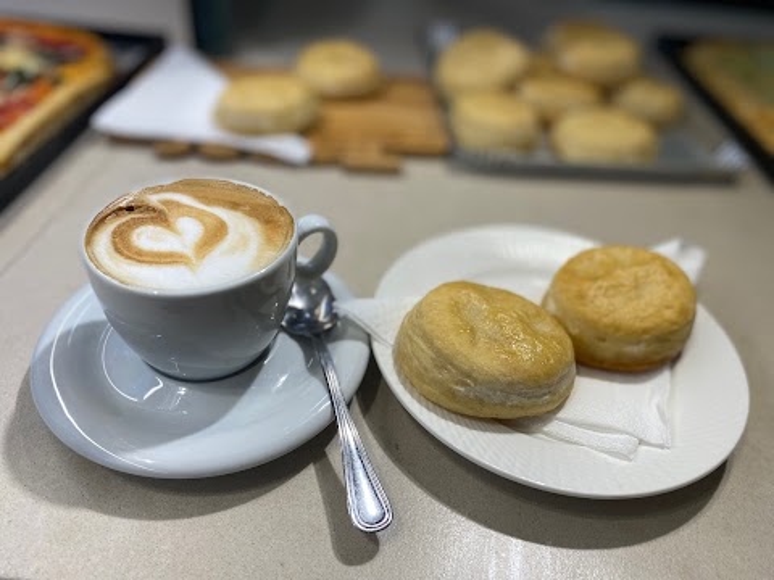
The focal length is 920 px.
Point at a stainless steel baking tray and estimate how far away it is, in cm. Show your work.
Position in the image: (673, 157)
Endpoints: (431, 66), (747, 163)
Apparent size = √((747 - 431)² + (163 - 66)²) = 331 px
Actual size ≈ 27.8 cm
Depth = focal length × actual size / apparent size = 920 × 27.8 / 331 = 77.3 cm
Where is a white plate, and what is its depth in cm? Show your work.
Position in the image: (553, 461)
Endpoints: (389, 271), (718, 464)
Apparent size = √((718 - 389)² + (464 - 271)²) = 381 px
Actual size ≈ 20.5 cm
Depth = focal length × actual size / apparent size = 920 × 20.5 / 381 = 49.5 cm
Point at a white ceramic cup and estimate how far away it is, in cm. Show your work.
Position in the image: (210, 310)
Endpoints: (123, 339), (329, 265)
Apparent size = √((329 - 123)² + (339 - 265)²) = 219 px
Actual size ≈ 10.9 cm
Depth = focal length × actual size / apparent size = 920 × 10.9 / 219 = 45.8 cm
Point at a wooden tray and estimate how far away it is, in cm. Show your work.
Position in the image: (360, 129)
Endpoints: (157, 145), (444, 123)
Apparent size = √((444 - 157)² + (145 - 123)²) = 288 px
Actual size ≈ 24.0 cm
Depth = focal length × actual size / apparent size = 920 × 24.0 / 288 = 76.7 cm
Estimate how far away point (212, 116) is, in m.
0.749
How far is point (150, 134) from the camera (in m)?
0.724
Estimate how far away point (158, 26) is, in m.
0.848
